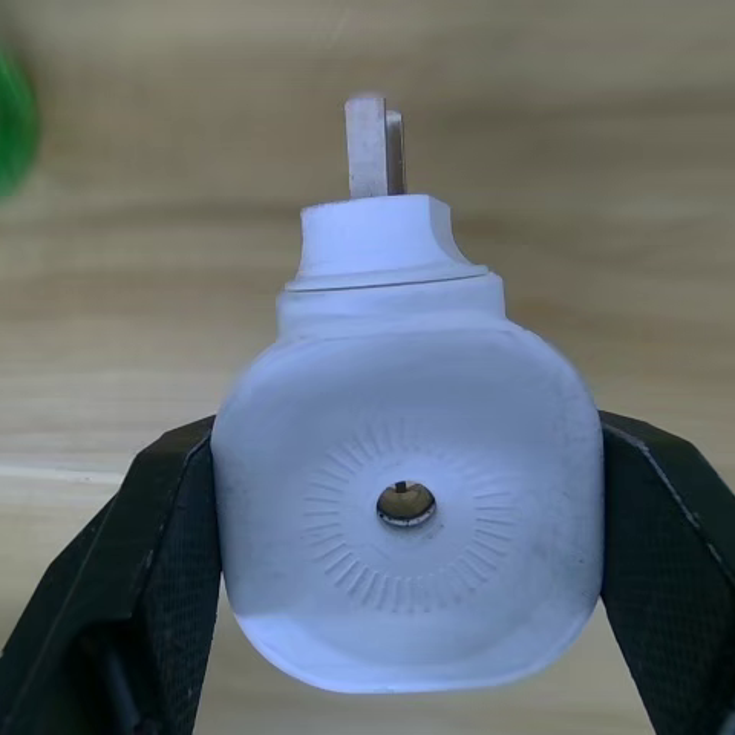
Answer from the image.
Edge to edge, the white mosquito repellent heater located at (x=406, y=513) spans 0.050 meters.
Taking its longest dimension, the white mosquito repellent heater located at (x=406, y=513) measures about 0.088 meters.
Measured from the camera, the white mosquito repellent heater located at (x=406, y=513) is 0.089 meters away.
